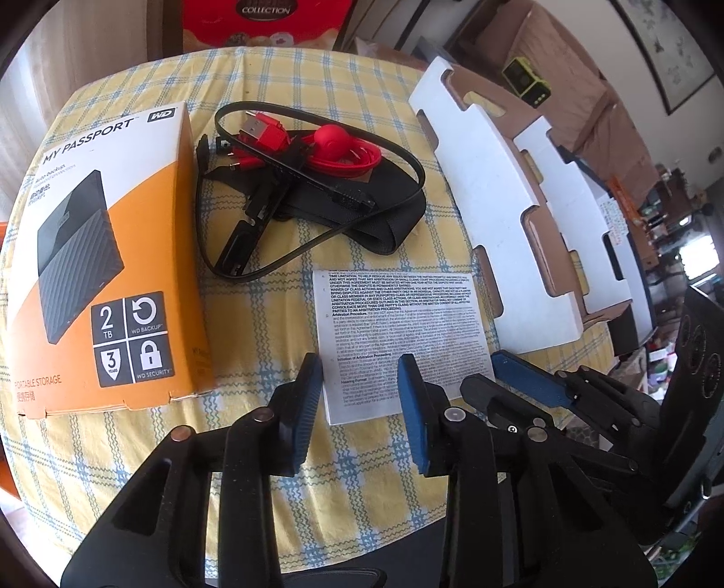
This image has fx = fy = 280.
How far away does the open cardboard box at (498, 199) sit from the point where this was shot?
16cm.
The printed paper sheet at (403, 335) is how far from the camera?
15cm.
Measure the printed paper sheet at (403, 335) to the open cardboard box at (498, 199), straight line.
11cm.
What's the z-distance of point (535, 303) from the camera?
14cm.
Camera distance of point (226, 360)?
11cm.
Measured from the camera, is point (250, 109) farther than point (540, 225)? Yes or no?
No.
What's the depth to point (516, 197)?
14cm.
